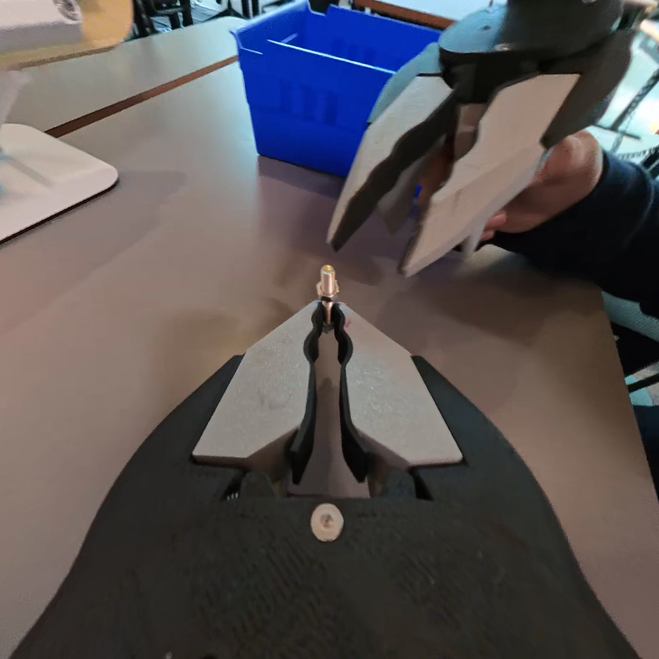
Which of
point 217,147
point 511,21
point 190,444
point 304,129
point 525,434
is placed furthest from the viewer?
point 217,147

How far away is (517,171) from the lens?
9.9 centimetres

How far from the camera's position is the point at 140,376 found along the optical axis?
6.72 inches

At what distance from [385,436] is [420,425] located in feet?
0.03

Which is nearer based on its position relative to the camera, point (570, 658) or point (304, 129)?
point (570, 658)

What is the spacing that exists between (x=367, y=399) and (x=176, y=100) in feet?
1.65

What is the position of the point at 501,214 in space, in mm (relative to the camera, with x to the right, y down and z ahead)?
(119, -79, 190)

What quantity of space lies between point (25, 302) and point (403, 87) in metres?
0.27

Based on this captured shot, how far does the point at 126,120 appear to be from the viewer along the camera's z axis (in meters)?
0.34

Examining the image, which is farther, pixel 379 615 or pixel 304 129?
pixel 304 129

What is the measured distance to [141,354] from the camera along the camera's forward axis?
178 millimetres

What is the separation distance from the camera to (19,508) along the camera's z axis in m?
0.13

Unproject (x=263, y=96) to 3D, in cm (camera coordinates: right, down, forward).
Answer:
(-6.6, -23.0, 27.3)

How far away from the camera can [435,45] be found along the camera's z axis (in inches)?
5.86

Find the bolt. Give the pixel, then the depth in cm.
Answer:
[327,285], 12.0 cm

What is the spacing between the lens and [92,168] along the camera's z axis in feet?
0.89

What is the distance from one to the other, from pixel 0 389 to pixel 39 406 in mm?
26

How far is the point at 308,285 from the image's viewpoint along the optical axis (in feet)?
0.75
